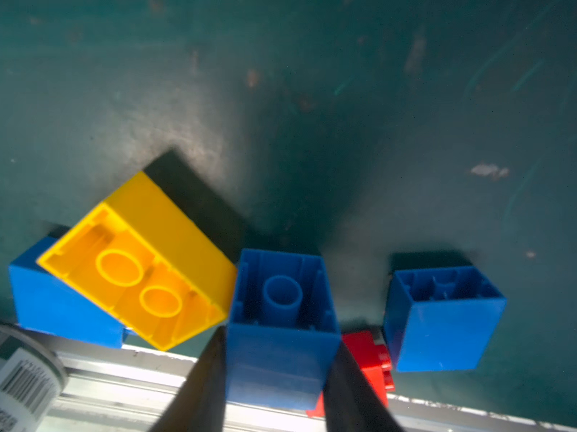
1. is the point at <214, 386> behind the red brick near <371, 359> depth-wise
nope
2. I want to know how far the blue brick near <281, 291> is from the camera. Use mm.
Close to 86 millimetres.
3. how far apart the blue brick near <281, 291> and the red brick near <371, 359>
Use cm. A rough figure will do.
6 centimetres or so.
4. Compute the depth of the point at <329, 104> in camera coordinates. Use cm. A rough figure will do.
It's roughly 7 centimetres from the lens.
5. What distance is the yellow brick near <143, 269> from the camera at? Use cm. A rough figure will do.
Maybe 7 centimetres.
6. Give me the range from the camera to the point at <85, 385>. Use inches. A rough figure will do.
Roughly 5 inches from the viewpoint.
